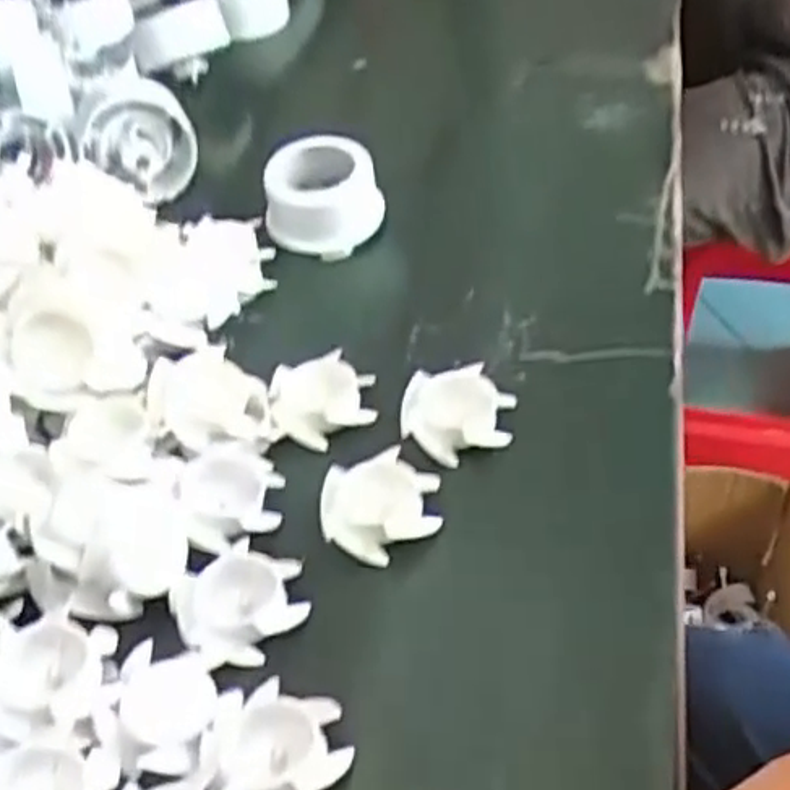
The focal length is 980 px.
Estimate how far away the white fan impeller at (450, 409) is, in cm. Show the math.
Endpoints: (400, 408), (515, 407)
Physical size ≈ 4.2 cm
Apparent size = √((515 − 400)² + (408 − 407)²) = 115 px
Depth = focal length × physical size / apparent size = 980 × 4.2 / 115 = 35.8 cm
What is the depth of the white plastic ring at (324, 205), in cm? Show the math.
Endpoints: (324, 134), (324, 261)
Physical size ≈ 5.8 cm
Apparent size = 261 − 134 = 127 px
Depth = focal length × physical size / apparent size = 980 × 5.8 / 127 = 44.8 cm
